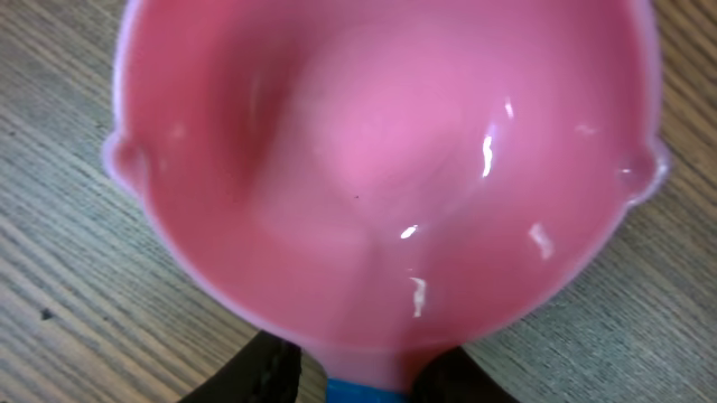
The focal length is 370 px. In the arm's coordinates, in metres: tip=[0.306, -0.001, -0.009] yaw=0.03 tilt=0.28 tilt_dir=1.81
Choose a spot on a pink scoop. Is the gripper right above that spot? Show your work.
Pink scoop: at (381, 168)
Where the gripper would land: (355, 331)
Gap right in the picture ≈ 0.006 m
Gap up in the picture ≈ 0.043 m
Picture right, in the arm's axes = (cos(yaw), sin(yaw)) = (cos(0.03), sin(0.03)) = (1.000, 0.030)
Picture up, in the arm's axes = (-sin(yaw), cos(yaw)) = (-0.030, 1.000)
Move = gap right × picture right + gap up × picture up = 0.006 × (1.000, 0.030) + 0.043 × (-0.030, 1.000) = (0.005, 0.043) m
New position = tip + move = (0.306, -0.001) + (0.005, 0.043) = (0.311, 0.042) m
Distance to move = √(0.005² + 0.043²) = 0.043 m
Lined up (within 0.02 m)? 0.043 ≥ 0.02, so no
